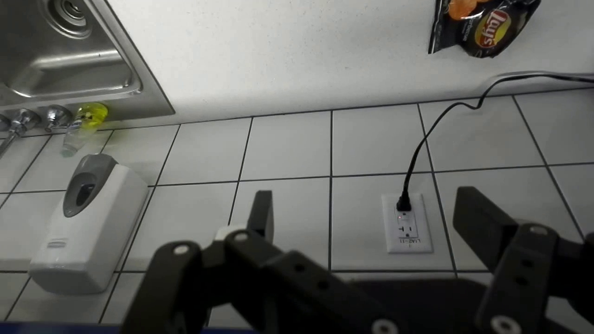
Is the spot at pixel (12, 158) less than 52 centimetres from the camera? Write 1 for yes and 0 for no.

0

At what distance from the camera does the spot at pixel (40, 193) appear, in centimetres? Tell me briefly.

The estimated depth of the spot at pixel (40, 193) from the camera is 83.3 centimetres.

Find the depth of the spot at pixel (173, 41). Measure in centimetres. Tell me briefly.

The spot at pixel (173, 41) appears at a camera distance of 71.2 centimetres.

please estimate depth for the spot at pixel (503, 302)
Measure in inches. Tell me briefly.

In camera coordinates, the spot at pixel (503, 302) has a depth of 3.0 inches.

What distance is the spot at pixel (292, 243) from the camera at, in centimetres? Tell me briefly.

In this image, the depth of the spot at pixel (292, 243) is roughly 62.5 centimetres.

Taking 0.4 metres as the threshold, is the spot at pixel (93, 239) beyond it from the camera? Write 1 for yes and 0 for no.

1

